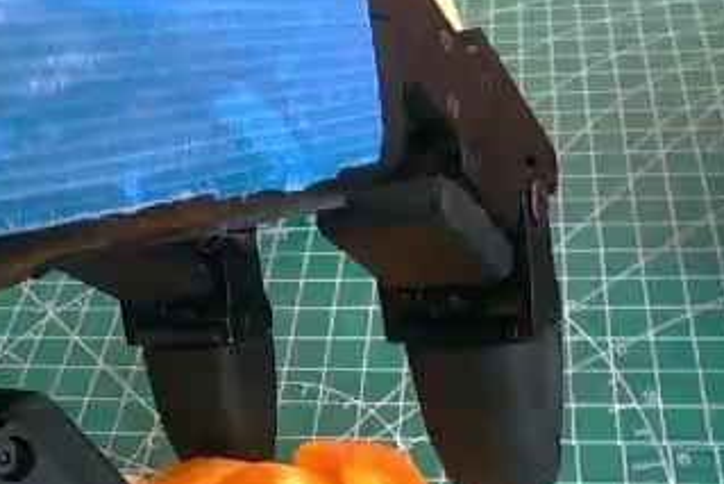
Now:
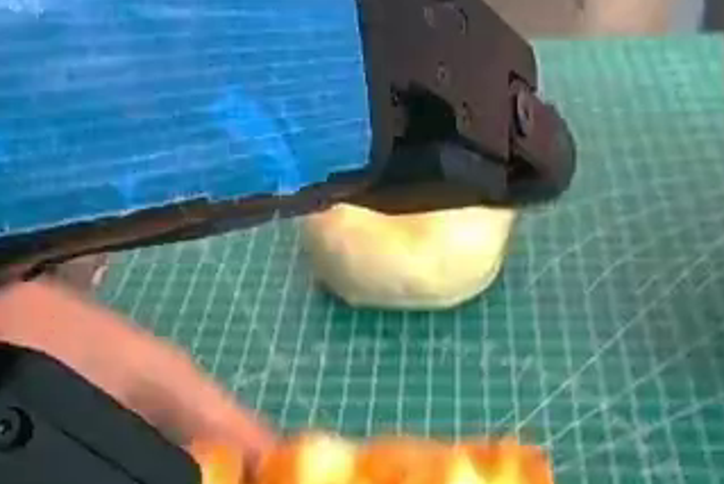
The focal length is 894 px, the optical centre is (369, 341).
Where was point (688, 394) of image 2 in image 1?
[682, 296]
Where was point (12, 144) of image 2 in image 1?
on the gripper
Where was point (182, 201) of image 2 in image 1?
on the gripper
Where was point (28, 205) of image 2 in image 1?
on the gripper
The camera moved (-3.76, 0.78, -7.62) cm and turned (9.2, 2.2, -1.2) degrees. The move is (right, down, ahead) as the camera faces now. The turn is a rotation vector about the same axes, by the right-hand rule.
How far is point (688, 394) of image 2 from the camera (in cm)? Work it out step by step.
Match in image 1: (682, 296)
Lens distortion: small
Without the rotation = (682, 296) rotated by (-9.2, -2.2, 1.2) degrees = (645, 446)
Shift in y = 446 - 394 = 52 px
Pixels from centre = 446 - 341 = 105 px
Depth = (focal length · move down - pixels from centre · move ahead) / shift = (894 · 0.78 - 105 · (-7.62)) / 52 = (697.32 - (-800.1)) / 52 = 1497.42 / 52 = 28.8 cm
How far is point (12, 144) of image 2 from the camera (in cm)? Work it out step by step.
Match in image 1: it moves with the camera, so can't triangulate
Depth by eye ≈ 6.0 cm
